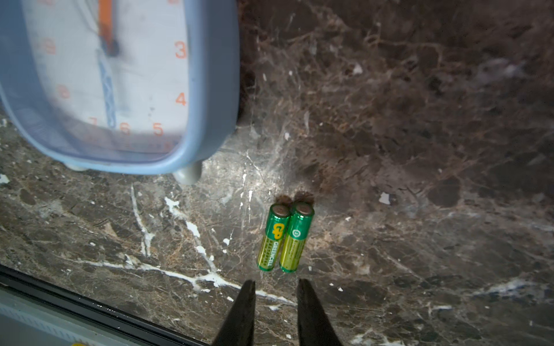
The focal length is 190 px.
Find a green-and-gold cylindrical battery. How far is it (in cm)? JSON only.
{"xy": [280, 214], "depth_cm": 11.6}
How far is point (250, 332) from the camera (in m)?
0.081
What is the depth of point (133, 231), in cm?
17.1
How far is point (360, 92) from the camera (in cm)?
9.5
